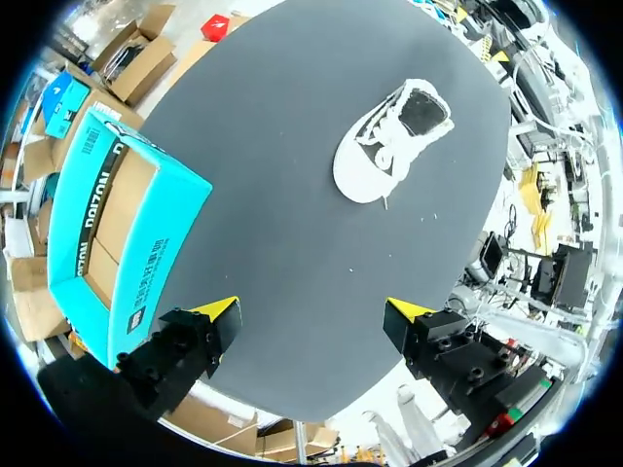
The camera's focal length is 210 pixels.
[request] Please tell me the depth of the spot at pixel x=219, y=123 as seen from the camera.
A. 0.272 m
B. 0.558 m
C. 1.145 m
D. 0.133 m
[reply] A. 0.272 m
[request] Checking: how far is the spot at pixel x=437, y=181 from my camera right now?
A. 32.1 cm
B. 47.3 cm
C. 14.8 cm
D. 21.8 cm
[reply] A. 32.1 cm
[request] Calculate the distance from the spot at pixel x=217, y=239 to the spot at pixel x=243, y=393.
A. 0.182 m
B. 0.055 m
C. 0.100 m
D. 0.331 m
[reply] D. 0.331 m
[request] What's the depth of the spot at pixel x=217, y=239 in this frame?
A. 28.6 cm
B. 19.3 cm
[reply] A. 28.6 cm
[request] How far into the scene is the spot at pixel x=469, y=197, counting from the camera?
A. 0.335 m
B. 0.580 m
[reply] A. 0.335 m
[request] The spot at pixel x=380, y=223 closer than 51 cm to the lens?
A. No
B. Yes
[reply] B. Yes
